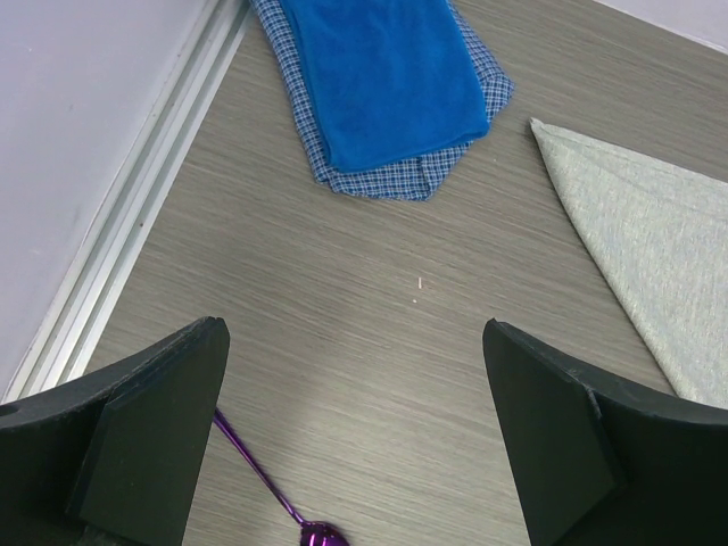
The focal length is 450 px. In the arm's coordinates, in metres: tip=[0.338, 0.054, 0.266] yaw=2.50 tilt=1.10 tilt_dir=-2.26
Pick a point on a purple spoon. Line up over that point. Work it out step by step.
Purple spoon: pixel (316, 529)
Where the gripper would land: (330, 357)
Offset right in the image: about -0.010 m
Offset up in the image: about -0.137 m
Image right, in the arm's axes = (cos(yaw), sin(yaw)) = (cos(2.50), sin(2.50)) = (-0.801, 0.598)
Image up, in the arm's axes = (-sin(yaw), cos(yaw)) = (-0.598, -0.801)
Move = offset right * image right + offset up * image up = -0.010 * (-0.801, 0.598) + (-0.137) * (-0.598, -0.801) = (0.090, 0.104) m
Goal = tip + move = (0.338, 0.054) + (0.090, 0.104) = (0.428, 0.158) m
Length of the move = sqrt(0.090^2 + 0.104^2) = 0.138 m
Lined up before moving (within 0.02 m)? 0.138 >= 0.02, so no
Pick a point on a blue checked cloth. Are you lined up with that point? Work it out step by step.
Blue checked cloth: pixel (413, 179)
Where the gripper would land: (330, 357)
Offset right in the image: about 0.075 m
Offset up in the image: about 0.163 m
Image right, in the arm's axes = (cos(yaw), sin(yaw)) = (cos(2.50), sin(2.50)) = (-0.801, 0.598)
Image up, in the arm's axes = (-sin(yaw), cos(yaw)) = (-0.598, -0.801)
Move = offset right * image right + offset up * image up = 0.075 * (-0.801, 0.598) + 0.163 * (-0.598, -0.801) = (-0.158, -0.086) m
Goal = tip + move = (0.338, 0.054) + (-0.158, -0.086) = (0.180, -0.032) m
Length of the move = sqrt((-0.158)^2 + (-0.086)^2) = 0.180 m
Lined up (within 0.02 m)? 0.180 >= 0.02, so no
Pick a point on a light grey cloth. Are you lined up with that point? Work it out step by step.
Light grey cloth: pixel (648, 216)
Where the gripper would land: (330, 357)
Offset right in the image: about 0.319 m
Offset up in the image: about 0.140 m
Image right, in the arm's axes = (cos(yaw), sin(yaw)) = (cos(2.50), sin(2.50)) = (-0.801, 0.598)
Image up, in the arm's axes = (-sin(yaw), cos(yaw)) = (-0.598, -0.801)
Move = offset right * image right + offset up * image up = 0.319 * (-0.801, 0.598) + 0.140 * (-0.598, -0.801) = (-0.339, 0.079) m
Goal = tip + move = (0.338, 0.054) + (-0.339, 0.079) = (-0.001, 0.133) m
Length of the move = sqrt((-0.339)^2 + 0.079^2) = 0.348 m
Lined up (within 0.02 m)? 0.348 >= 0.02, so no
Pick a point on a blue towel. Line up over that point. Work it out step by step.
Blue towel: pixel (388, 68)
Where the gripper would land: (330, 357)
Offset right in the image: about 0.048 m
Offset up in the image: about 0.260 m
Image right, in the arm's axes = (cos(yaw), sin(yaw)) = (cos(2.50), sin(2.50)) = (-0.801, 0.598)
Image up, in the arm's axes = (-sin(yaw), cos(yaw)) = (-0.598, -0.801)
Move = offset right * image right + offset up * image up = 0.048 * (-0.801, 0.598) + 0.260 * (-0.598, -0.801) = (-0.194, -0.180) m
Goal = tip + move = (0.338, 0.054) + (-0.194, -0.180) = (0.144, -0.126) m
Length of the move = sqrt((-0.194)^2 + (-0.180)^2) = 0.265 m
Lined up before moving (within 0.02 m)? 0.265 >= 0.02, so no
